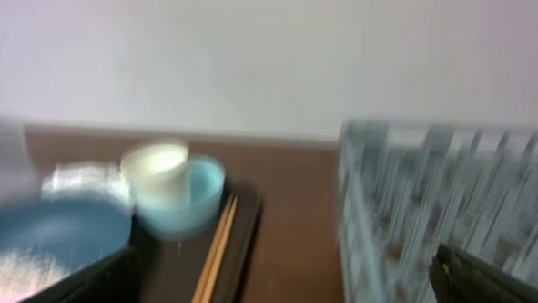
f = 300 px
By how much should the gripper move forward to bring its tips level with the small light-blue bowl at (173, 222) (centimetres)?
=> Something like 21.9 centimetres.
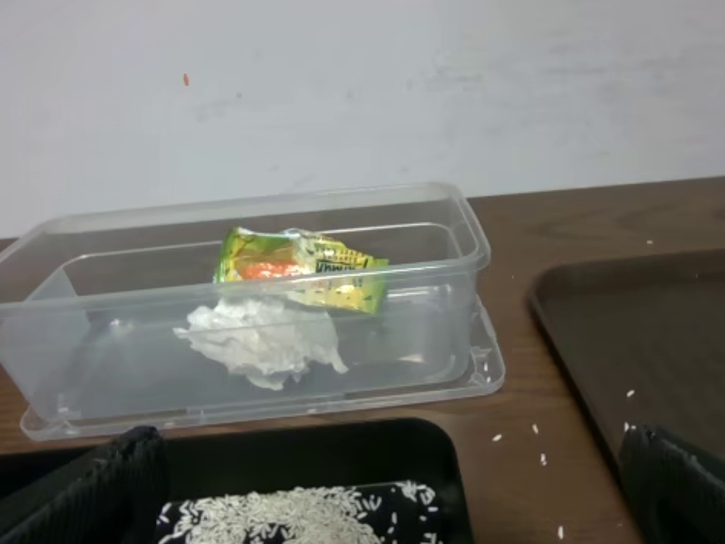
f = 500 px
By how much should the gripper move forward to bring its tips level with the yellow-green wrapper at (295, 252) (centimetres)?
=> Something like 22.5 centimetres.
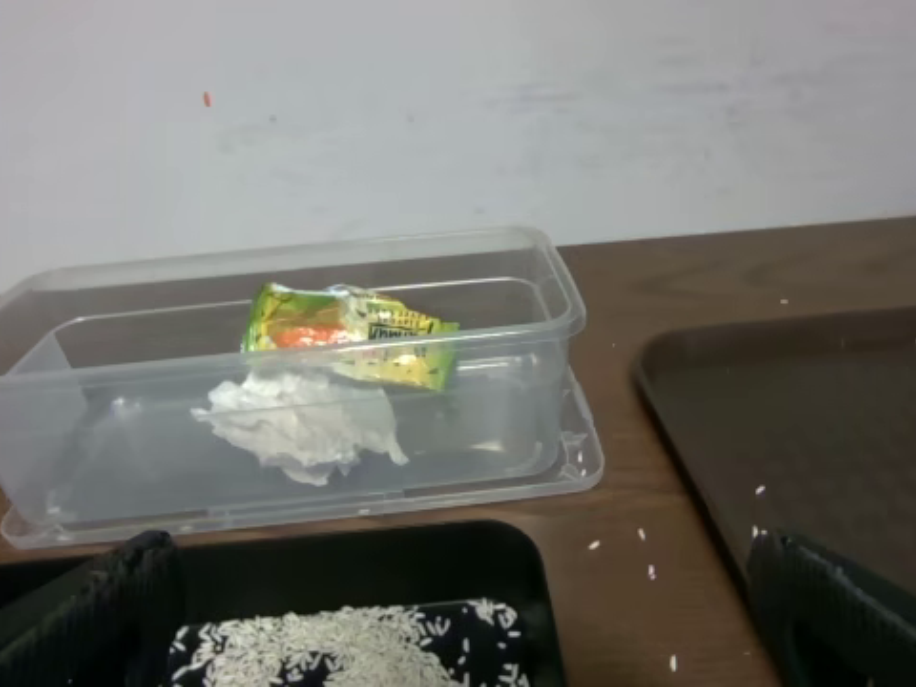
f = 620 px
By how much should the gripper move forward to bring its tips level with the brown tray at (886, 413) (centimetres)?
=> Something like 23.8 centimetres.
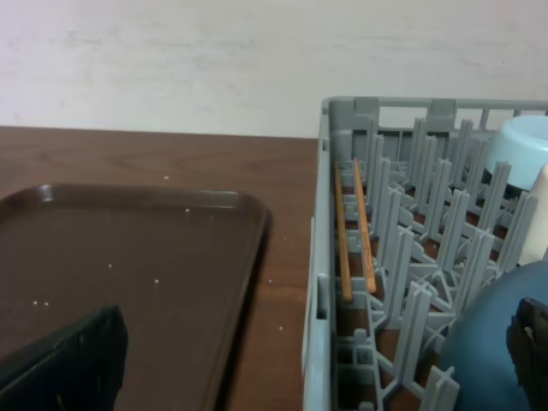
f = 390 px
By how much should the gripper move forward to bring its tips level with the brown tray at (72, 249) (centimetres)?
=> Something like 24.5 centimetres.
